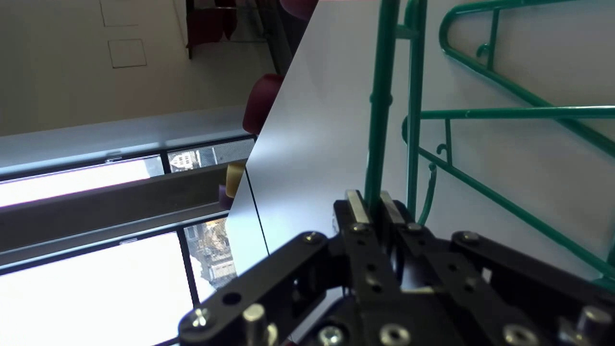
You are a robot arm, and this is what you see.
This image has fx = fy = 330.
3D dist the spot at pixel (202,165) to the spot at pixel (361,90): 10.2 feet
depth to the spot at pixel (147,116): 8.4 feet
the spot at pixel (161,241) rearward offset from the spot at pixel (361,90): 8.5 feet
estimated 3D distance, the spot at pixel (147,116) to the spot at pixel (161,241): 4.0 feet
the spot at pixel (250,26) distance from the spot at pixel (28,190): 7.9 feet
deeper object, the spot at pixel (250,26) vs the spot at pixel (202,165): the spot at pixel (202,165)
